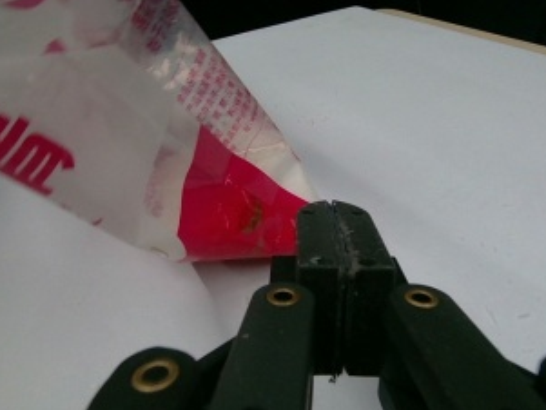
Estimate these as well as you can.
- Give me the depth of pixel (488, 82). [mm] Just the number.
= 310
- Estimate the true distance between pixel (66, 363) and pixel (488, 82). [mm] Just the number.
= 338
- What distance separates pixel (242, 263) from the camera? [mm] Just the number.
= 181
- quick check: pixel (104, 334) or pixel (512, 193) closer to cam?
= pixel (104, 334)
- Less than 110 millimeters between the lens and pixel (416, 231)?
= No.
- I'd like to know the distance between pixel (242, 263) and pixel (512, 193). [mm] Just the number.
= 148
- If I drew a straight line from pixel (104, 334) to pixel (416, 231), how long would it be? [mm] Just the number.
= 145
